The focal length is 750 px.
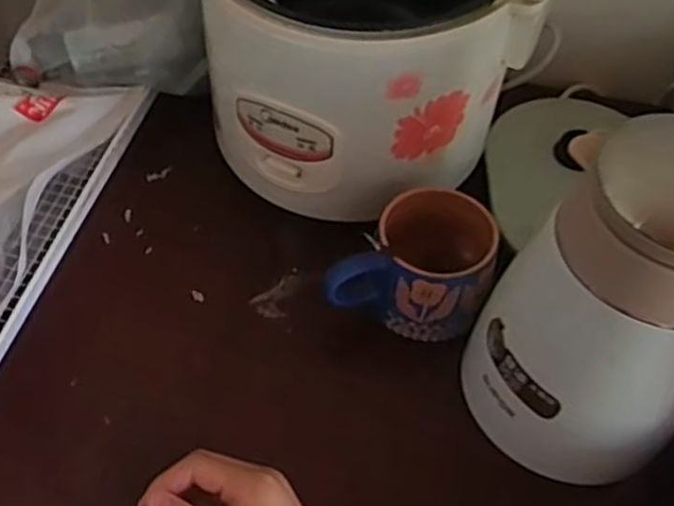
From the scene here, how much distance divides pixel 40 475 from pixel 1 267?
6.21 inches

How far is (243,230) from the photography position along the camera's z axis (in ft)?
2.169

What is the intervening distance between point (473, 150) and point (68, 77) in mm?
381

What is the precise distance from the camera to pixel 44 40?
2.174ft

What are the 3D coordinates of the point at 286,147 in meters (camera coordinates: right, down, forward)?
(-0.040, -0.082, 0.578)

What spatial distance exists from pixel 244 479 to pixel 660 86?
0.537m

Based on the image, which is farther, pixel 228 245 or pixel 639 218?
pixel 228 245

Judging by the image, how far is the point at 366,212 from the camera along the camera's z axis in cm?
63.6

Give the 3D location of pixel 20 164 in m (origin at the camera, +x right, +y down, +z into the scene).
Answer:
(-0.241, -0.067, 0.540)

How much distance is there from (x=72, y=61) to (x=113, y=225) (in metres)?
0.162

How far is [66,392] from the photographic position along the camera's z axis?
0.568 meters

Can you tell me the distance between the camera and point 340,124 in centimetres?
56.2

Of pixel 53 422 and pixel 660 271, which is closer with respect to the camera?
pixel 660 271

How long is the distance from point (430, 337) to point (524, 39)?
0.763ft

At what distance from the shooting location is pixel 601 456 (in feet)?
1.694

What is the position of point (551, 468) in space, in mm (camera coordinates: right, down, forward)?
(141, 144, 535)

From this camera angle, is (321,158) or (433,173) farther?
(433,173)

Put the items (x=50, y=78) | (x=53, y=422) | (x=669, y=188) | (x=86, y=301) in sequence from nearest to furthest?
(x=669, y=188)
(x=53, y=422)
(x=86, y=301)
(x=50, y=78)

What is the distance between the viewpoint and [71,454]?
543 mm

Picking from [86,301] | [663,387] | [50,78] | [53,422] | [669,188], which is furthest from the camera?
[50,78]

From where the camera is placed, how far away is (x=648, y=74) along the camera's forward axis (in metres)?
0.740

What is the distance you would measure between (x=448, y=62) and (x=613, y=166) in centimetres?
14.2

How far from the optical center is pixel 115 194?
0.680 meters
